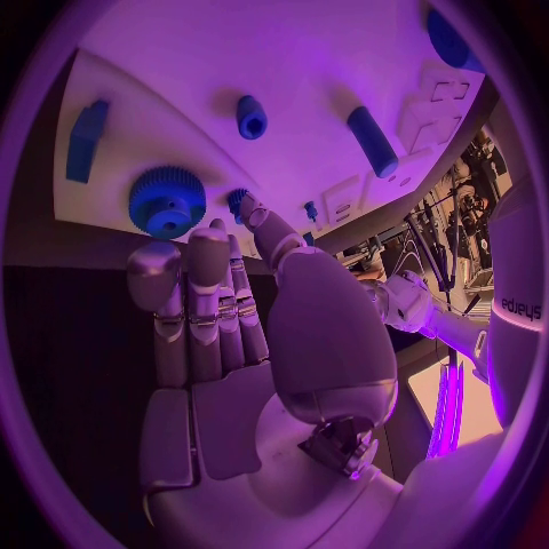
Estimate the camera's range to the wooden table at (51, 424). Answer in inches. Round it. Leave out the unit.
Not in the image.
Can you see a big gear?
Yes.
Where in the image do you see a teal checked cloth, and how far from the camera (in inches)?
Teal checked cloth not visible.
